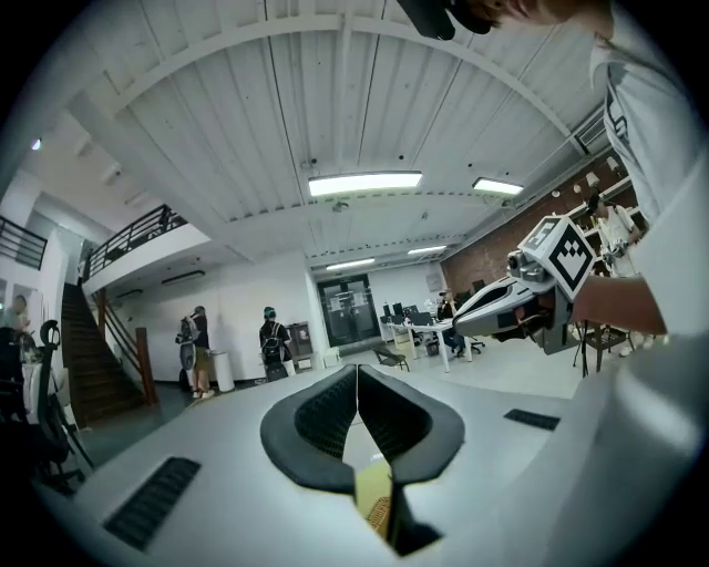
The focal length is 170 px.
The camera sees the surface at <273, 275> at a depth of 315.8 cm.
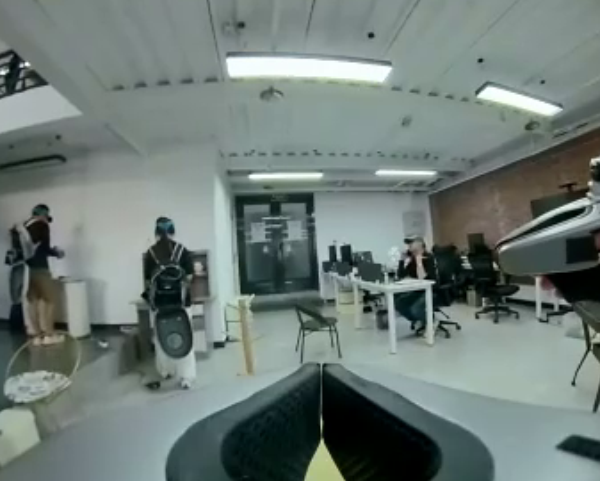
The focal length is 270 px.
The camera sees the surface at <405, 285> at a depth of 275.8 cm.
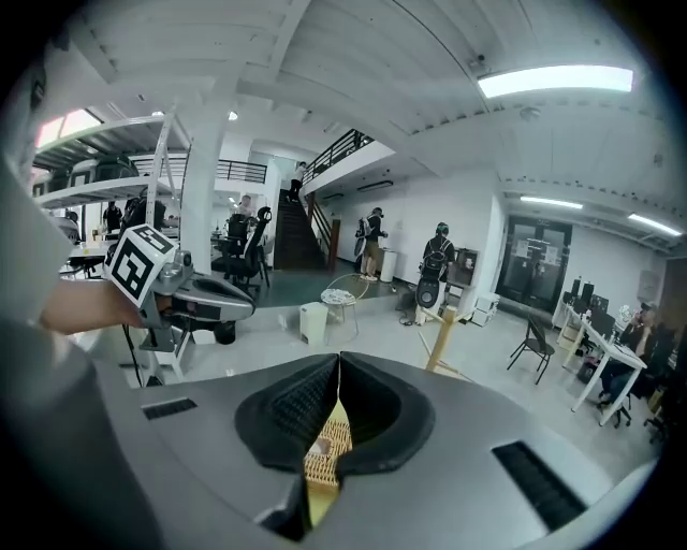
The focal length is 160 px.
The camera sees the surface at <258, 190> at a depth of 549.2 cm.
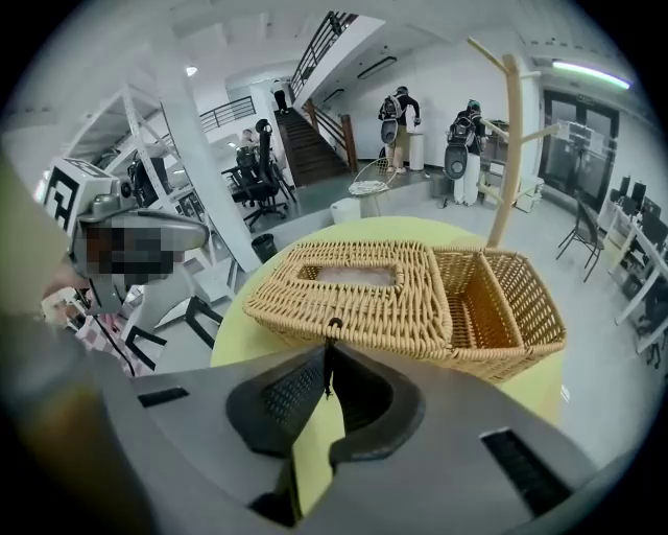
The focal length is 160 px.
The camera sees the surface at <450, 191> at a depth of 227.3 cm.
